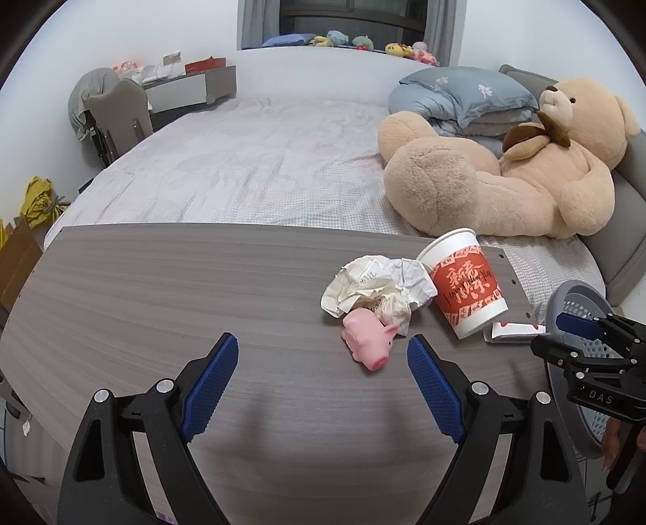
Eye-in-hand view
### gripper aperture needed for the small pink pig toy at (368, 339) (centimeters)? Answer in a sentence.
To fit around the small pink pig toy at (368, 339), the fingers should spread 3.9 cm.

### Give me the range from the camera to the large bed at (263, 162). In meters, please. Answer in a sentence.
Seen from the camera, the large bed at (263, 162) lies at a depth of 0.614 m.

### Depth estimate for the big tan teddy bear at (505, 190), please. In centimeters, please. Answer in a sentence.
From the viewpoint of this photo, the big tan teddy bear at (505, 190) is 41.3 cm away.

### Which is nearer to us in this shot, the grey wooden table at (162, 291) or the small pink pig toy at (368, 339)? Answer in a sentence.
In the depth comparison of the grey wooden table at (162, 291) and the small pink pig toy at (368, 339), the closer one is the small pink pig toy.

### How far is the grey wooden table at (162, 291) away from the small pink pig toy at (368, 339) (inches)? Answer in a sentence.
The actual distance between the grey wooden table at (162, 291) and the small pink pig toy at (368, 339) is close to 7.9 in.

